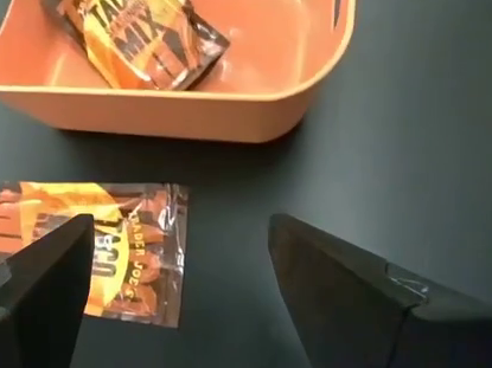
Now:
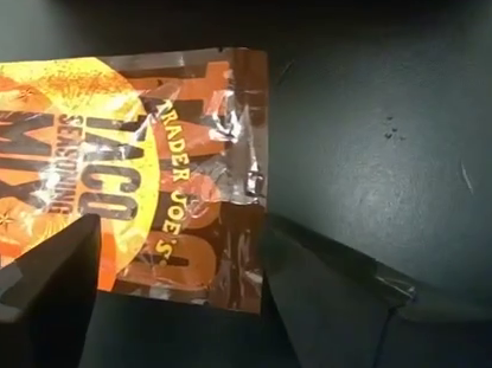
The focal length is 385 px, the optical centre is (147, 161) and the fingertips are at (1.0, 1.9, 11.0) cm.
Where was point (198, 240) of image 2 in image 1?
[148, 288]
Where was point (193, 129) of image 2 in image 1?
[147, 227]
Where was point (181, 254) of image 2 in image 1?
[139, 296]
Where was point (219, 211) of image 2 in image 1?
[159, 273]
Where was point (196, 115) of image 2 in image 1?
[149, 219]
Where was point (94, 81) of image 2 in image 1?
[94, 197]
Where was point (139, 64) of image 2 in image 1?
[119, 189]
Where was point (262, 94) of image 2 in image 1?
[184, 209]
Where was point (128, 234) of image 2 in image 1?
[110, 285]
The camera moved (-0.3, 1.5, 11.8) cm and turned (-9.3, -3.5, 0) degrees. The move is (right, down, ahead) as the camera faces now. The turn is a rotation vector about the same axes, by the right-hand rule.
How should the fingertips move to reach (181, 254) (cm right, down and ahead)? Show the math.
Same point in image 1: (139, 296)
Lens distortion: small
With the camera's turn undone = (139, 296) rotated by (9.3, 3.5, 0) degrees = (162, 229)
Disparity in y = 229 − 254 = -25 px
Pixels from centre = 229 − 161 = 68 px
Depth = (focal length × move down − pixels from centre × move ahead) ÷ disparity = (385 × 1.5 − 68 × 11.8) ÷ (-25) = (577.5 − 802.4) ÷ (-25) = -224.9 ÷ (-25) = 9.0 cm
Right of the camera = (x − centre x) × depth ÷ focal length = (181 − 147) × 9.0 ÷ 385 = 0.8 cm
Down from the camera = (y − centre y) × depth ÷ focal length = (254 − 161) × 9.0 ÷ 385 = 2.2 cm
Offset = (right, down, depth) − fingertips = (0.8, 2.2, 9.0) − (1.0, 1.9, 11.0) = (-0.2, 0.3, -2.0) cm
Between the fingers? yes
